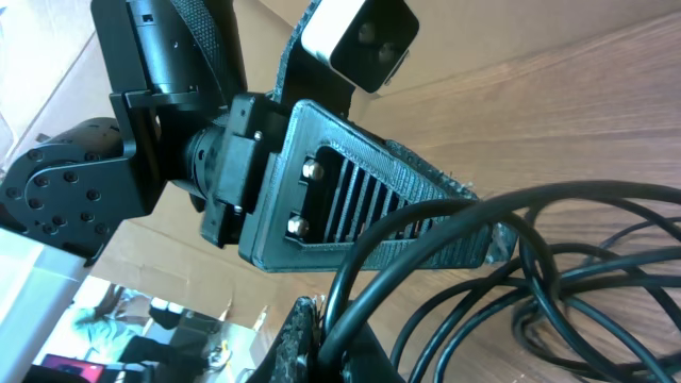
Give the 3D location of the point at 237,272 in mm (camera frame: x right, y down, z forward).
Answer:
(-272, 226, 939)

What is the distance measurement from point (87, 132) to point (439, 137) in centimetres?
60.0

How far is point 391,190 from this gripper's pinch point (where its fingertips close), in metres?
0.047

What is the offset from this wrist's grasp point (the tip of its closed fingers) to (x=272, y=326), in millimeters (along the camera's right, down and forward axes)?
(-169, 321, 804)

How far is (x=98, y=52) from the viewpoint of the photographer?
2.565ft

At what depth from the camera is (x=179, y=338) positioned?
3410 mm

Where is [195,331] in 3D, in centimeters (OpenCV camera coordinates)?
(-147.1, 146.4, 354.6)

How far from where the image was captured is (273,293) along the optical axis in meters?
0.980

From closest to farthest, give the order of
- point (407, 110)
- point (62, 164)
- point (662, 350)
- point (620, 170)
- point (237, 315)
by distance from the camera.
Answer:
1. point (62, 164)
2. point (662, 350)
3. point (620, 170)
4. point (407, 110)
5. point (237, 315)

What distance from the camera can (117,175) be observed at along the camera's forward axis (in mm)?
178

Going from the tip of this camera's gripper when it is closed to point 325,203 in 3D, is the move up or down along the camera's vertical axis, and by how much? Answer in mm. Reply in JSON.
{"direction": "up", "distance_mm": 30}

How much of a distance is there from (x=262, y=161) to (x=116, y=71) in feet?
0.342

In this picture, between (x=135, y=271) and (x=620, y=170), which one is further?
(x=135, y=271)

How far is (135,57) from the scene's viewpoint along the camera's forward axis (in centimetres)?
17.6

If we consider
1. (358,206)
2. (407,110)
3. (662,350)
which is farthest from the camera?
(407,110)

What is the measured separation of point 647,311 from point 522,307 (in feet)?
0.367

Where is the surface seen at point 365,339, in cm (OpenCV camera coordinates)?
(0.6, 3.1, 7.0)

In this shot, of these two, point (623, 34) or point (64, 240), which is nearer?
point (64, 240)

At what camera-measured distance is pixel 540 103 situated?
51.1 centimetres

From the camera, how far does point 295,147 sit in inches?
4.95

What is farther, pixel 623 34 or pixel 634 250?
pixel 623 34

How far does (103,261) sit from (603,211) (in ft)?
3.160

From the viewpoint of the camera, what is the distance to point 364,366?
0.060 m

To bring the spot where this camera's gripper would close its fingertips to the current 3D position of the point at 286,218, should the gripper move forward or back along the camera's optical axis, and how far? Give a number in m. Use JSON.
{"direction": "forward", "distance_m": 0.032}

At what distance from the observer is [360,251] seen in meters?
0.089

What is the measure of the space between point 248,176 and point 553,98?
1.690ft

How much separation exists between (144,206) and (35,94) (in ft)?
2.662
